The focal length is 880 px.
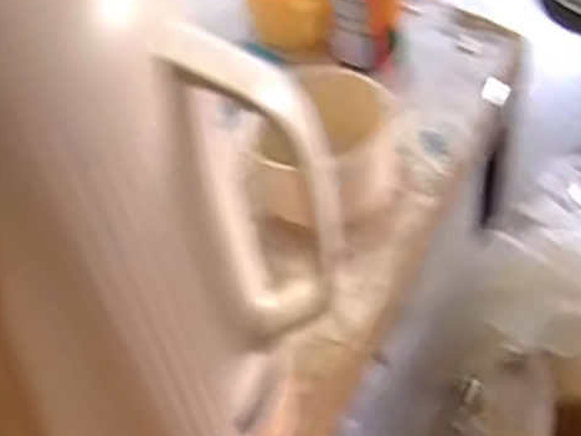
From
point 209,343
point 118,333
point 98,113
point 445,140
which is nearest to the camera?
point 98,113

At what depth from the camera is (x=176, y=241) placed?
0.368m

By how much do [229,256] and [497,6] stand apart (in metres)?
1.720

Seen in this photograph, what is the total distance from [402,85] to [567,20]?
130.9cm

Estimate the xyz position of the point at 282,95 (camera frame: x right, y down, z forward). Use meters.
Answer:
(-0.003, -0.050, 0.356)

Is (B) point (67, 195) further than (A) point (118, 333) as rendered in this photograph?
No

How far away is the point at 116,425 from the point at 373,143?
32.8 cm

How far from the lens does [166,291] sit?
37.6 cm

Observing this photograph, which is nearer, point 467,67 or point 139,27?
point 139,27

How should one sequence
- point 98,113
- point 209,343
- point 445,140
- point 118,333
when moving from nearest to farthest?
point 98,113 < point 118,333 < point 209,343 < point 445,140

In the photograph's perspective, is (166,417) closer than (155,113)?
No

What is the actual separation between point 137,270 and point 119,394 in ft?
0.270

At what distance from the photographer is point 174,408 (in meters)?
0.432

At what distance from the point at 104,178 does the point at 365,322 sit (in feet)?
1.054

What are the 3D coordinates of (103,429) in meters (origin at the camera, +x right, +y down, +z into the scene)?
(-0.088, 0.099, 0.429)

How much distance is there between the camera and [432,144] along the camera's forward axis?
2.321 feet

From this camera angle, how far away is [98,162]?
32.0 cm

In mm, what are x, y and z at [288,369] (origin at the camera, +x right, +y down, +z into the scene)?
(-1, 93, 551)

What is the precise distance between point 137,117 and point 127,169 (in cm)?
2.0

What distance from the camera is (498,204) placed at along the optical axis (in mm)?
860

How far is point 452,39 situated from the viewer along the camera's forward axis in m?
0.783

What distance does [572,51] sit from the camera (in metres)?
1.962

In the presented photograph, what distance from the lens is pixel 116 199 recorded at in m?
0.329
